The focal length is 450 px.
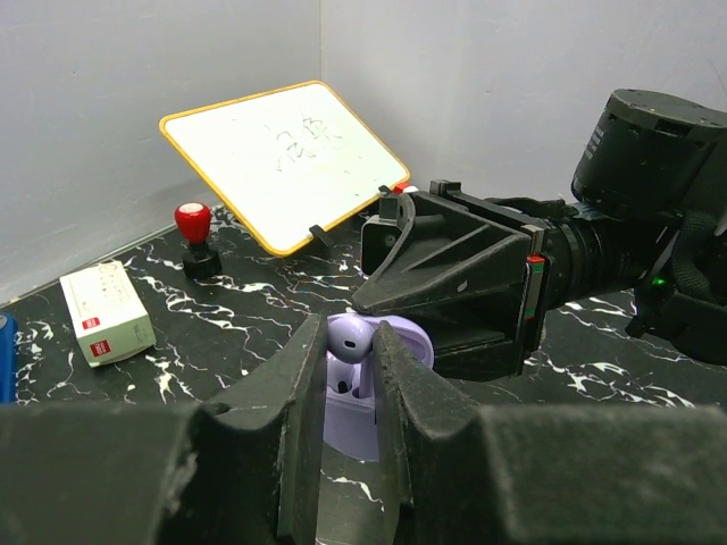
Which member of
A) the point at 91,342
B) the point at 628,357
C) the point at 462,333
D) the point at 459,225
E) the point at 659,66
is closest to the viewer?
the point at 462,333

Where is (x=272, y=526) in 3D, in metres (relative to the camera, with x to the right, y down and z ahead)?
(-0.013, 0.038, 0.067)

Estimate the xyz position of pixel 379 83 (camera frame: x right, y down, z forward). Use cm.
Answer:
(3.8, -29.7, 68.8)

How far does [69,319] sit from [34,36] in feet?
0.89

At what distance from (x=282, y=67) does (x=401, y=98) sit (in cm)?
18.9

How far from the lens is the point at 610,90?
1.679ft

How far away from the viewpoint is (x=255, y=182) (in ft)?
1.68

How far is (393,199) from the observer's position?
1.026 ft

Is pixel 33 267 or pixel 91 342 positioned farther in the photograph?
pixel 33 267

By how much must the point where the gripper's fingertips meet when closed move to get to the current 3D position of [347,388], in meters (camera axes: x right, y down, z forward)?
(-0.001, 0.022, 0.011)

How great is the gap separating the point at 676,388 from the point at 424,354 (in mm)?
330

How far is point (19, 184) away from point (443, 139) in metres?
0.53

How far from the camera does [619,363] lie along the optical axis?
391 millimetres

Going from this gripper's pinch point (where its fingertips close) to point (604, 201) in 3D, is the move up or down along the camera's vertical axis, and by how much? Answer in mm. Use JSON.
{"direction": "up", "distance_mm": 59}

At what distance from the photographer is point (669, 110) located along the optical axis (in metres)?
0.22

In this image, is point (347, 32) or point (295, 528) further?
point (347, 32)

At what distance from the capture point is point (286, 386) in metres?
0.09

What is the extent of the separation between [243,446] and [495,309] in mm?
186

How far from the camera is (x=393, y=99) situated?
0.69 m

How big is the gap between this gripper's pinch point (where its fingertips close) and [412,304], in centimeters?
3.6

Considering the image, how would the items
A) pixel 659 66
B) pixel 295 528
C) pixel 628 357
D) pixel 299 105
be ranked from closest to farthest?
pixel 295 528, pixel 628 357, pixel 659 66, pixel 299 105

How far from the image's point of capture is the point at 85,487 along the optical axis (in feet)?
0.10

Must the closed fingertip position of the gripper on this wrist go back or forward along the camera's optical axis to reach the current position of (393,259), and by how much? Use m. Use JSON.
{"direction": "forward", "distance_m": 0.056}

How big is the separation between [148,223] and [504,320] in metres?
0.52

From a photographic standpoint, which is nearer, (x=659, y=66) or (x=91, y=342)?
(x=91, y=342)

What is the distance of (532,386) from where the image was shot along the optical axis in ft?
1.21

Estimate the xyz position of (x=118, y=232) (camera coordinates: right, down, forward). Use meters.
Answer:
(-0.297, -0.054, 0.555)
